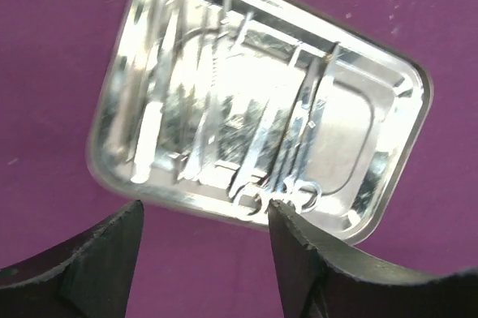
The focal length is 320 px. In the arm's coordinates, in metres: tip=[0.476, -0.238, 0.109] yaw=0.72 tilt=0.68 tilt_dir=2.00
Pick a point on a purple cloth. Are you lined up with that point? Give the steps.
Purple cloth: pixel (40, 16)
Where the gripper would land if lowered vertically: (183, 161)
Offset right in the image ≈ -0.086 m
Offset up in the image ≈ 0.096 m
Image right, in the arm's axes = (cos(yaw), sin(yaw)) = (cos(0.72), sin(0.72)) = (0.752, 0.659)
Image up, in the arm's axes = (-sin(yaw), cos(yaw)) = (-0.659, 0.752)
Move = offset right · image right + offset up · image up = -0.086 · (0.752, 0.659) + 0.096 · (-0.659, 0.752) = (-0.128, 0.016) m
Target = tip + move = (0.476, -0.238) + (-0.128, 0.016) = (0.348, -0.222) m
Distance to move = √((-0.128)² + 0.016²) = 0.129 m
Lined up (within 0.02 m)? 0.129 ≥ 0.02, so no
